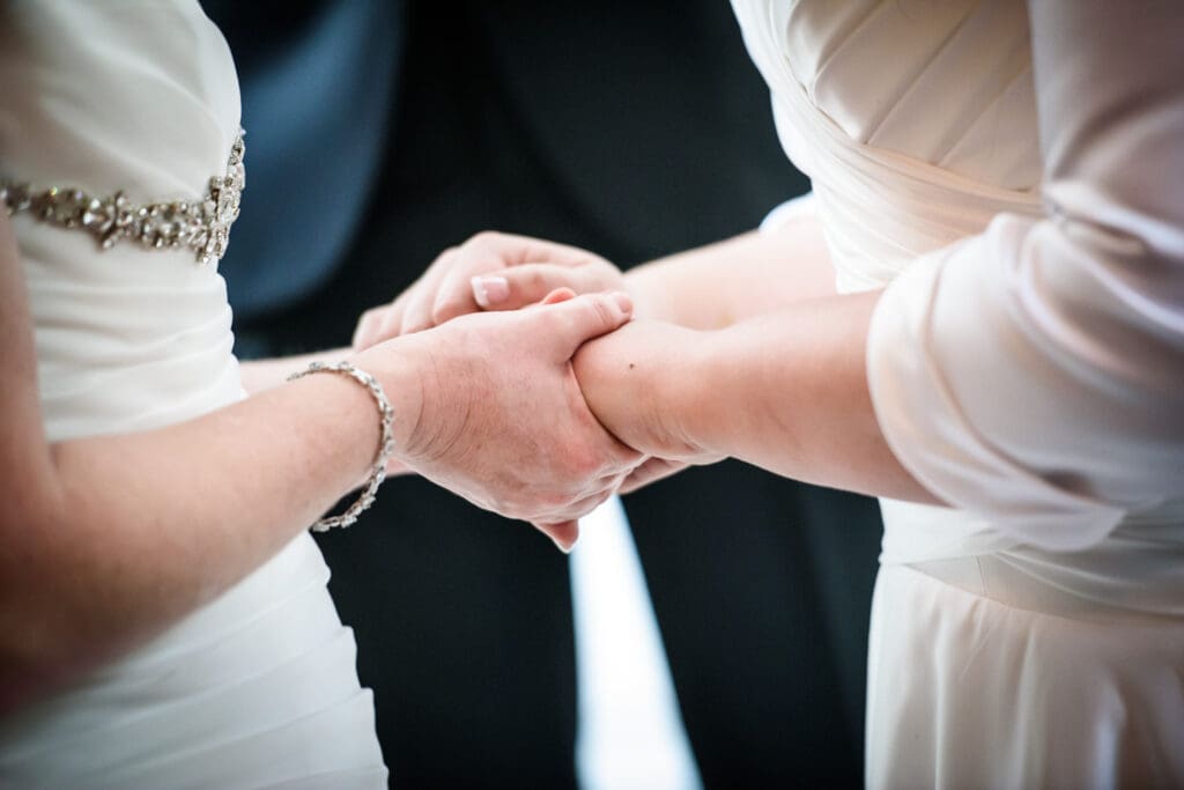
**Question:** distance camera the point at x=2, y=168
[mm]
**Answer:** The distance between the lens and the point at x=2, y=168 is 546 mm.

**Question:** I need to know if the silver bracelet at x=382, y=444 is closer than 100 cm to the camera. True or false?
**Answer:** True

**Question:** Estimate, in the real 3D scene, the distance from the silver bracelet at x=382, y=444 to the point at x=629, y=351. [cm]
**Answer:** A string stretched from the silver bracelet at x=382, y=444 to the point at x=629, y=351 would measure 11.5 cm.

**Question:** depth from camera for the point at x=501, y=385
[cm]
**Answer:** Seen from the camera, the point at x=501, y=385 lies at a depth of 63.6 cm.

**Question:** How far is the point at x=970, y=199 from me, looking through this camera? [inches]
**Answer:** Along the camera's viewing axis, the point at x=970, y=199 is 22.3 in out.

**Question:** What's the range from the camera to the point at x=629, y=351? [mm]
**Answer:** From the viewpoint of this photo, the point at x=629, y=351 is 647 mm away.

